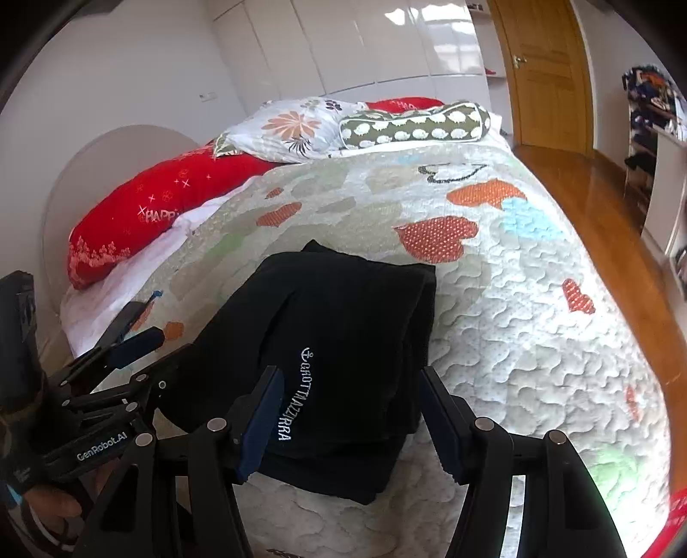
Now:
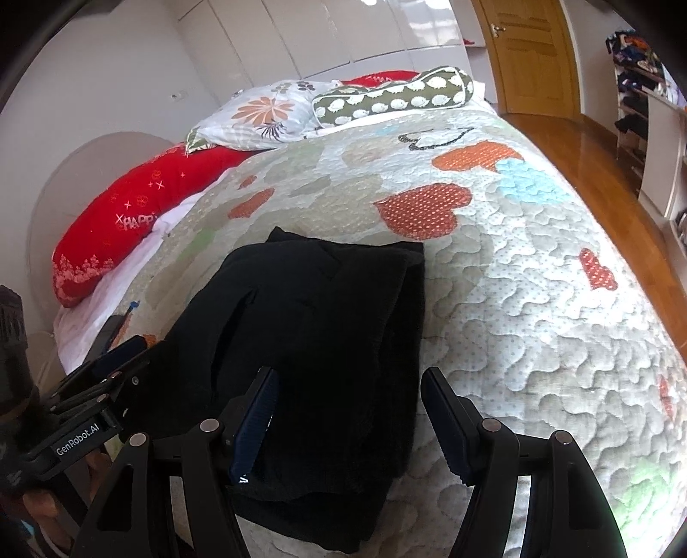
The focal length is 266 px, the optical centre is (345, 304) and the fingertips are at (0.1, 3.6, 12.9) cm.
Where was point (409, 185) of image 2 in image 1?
[426, 215]
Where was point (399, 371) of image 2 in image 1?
[413, 359]
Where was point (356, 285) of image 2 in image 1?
[387, 291]
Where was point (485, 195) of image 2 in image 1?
[489, 229]
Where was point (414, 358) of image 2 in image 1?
[425, 352]
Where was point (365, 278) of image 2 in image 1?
[393, 287]
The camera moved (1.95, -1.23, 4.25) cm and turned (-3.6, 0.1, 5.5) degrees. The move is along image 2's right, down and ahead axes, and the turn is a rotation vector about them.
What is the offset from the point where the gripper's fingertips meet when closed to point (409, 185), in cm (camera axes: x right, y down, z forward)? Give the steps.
Match in image 1: (426, 215)
Lens distortion: small
With the camera's turn undone = (426, 215) rotated by (3.6, -0.1, -5.5) degrees = (418, 188)
Parallax in x = 418 - 409 = 9 px, too small to triangulate
Depth by eye ≈ 25.7 cm
Right of the camera ≈ 6.9 cm
Down from the camera ≈ -12.7 cm
From the fingertips = (right, down, depth) - fingertips = (6.9, -12.7, 25.7) - (0.1, 3.6, 12.9) = (6.8, -16.3, 12.8) cm
Between the fingers? no
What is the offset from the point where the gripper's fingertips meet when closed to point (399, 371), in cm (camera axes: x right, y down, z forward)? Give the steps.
Match in image 1: (413, 359)
Lens distortion: small
With the camera's turn undone = (413, 359) rotated by (3.6, -0.1, -5.5) degrees = (416, 335)
Parallax in y = 335 - 371 = -36 px
Pixels from centre = 335 - 304 = 31 px
Depth = (focal length · move down - pixels from centre · move ahead) / parallax = (266 · (-1.23) - 31 · 4.25) / (-36) = (-327.18 - 131.75) / (-36) = -458.93 / (-36) = 12.7 cm
Right of the camera = (x - centre x) · depth / focal length = (399 - 345) · 12.7 / 266 = 2.6 cm
Down from the camera = (y - centre y) · depth / focal length = (371 - 304) · 12.7 / 266 = 3.2 cm
From the fingertips = (right, down, depth) - fingertips = (2.6, 3.2, 12.7) - (0.1, 3.6, 12.9) = (2.5, -0.4, -0.2) cm
Between the fingers? maybe
